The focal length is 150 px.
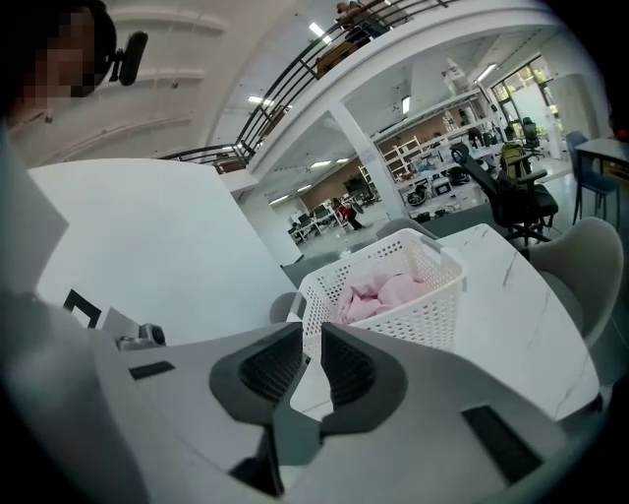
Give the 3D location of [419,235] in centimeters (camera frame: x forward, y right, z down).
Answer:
(31.1, 25.2, -3.4)

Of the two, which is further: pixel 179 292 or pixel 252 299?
pixel 252 299

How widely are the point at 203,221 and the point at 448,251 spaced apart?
1.47 metres

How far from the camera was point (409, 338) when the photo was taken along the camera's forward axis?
8.92 inches

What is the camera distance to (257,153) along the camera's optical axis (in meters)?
2.93

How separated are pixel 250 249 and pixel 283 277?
1.485ft

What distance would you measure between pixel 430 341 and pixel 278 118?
4.04 metres

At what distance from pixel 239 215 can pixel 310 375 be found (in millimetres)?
1442

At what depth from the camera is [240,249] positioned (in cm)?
128.2

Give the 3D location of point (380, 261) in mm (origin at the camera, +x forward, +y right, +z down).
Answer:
(433, 206, 35)

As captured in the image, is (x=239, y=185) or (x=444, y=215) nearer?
(x=444, y=215)

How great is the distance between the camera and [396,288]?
0.31 m

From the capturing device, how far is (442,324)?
0.20 metres

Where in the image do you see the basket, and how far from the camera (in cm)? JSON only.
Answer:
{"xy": [424, 307], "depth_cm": 19.3}

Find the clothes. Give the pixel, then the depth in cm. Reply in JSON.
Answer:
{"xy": [379, 293], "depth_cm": 34.5}

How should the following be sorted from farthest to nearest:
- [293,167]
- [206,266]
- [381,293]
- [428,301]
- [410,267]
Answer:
[293,167] > [206,266] > [410,267] > [381,293] > [428,301]

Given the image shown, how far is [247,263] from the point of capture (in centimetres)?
129.7

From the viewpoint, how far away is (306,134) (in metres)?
2.46

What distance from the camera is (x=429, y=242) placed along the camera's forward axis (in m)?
0.27
